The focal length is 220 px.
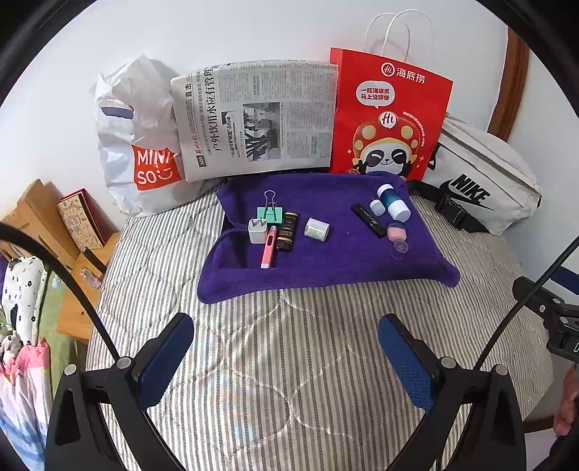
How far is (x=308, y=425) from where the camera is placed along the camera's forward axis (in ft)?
0.630

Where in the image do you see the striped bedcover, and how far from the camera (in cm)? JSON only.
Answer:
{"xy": [290, 362], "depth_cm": 24.1}

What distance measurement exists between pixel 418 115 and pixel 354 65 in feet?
0.519

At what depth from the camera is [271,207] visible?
39.3 centimetres

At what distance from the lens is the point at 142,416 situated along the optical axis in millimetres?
41

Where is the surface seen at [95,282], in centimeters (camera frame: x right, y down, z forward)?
(-55.9, 9.0, 47.4)

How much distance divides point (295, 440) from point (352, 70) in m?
0.508

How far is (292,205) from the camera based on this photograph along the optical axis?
15.38 inches

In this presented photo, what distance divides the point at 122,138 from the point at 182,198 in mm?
182

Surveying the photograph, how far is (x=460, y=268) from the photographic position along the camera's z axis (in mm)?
309

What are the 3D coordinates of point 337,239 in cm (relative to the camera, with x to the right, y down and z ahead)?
(8.3, -1.9, 34.5)

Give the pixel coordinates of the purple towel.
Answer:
[326,265]

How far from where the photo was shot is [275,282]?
0.941 ft

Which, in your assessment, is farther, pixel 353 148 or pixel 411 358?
pixel 353 148

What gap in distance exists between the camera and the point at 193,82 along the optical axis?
25.5 centimetres

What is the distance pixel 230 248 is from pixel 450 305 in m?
0.348

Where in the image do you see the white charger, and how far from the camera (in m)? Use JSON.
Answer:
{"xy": [257, 230], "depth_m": 0.322}

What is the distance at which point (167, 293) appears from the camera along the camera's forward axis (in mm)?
297

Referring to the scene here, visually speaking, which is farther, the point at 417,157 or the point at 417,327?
the point at 417,157

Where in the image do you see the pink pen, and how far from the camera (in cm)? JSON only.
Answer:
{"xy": [269, 246], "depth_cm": 31.9}
